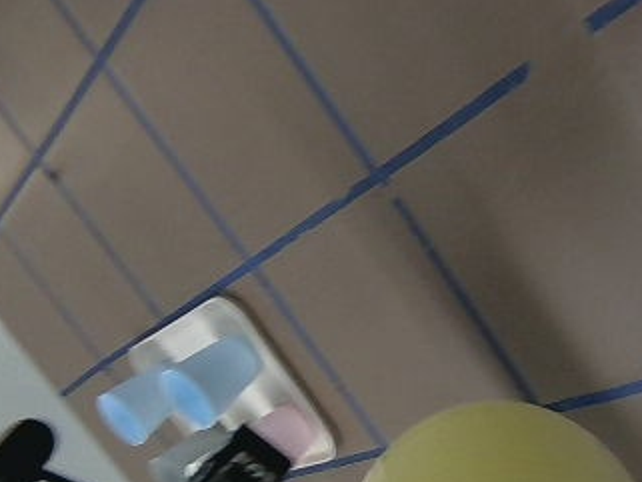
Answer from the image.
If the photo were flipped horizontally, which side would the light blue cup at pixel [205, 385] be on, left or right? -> Right
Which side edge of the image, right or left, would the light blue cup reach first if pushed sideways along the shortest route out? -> Left
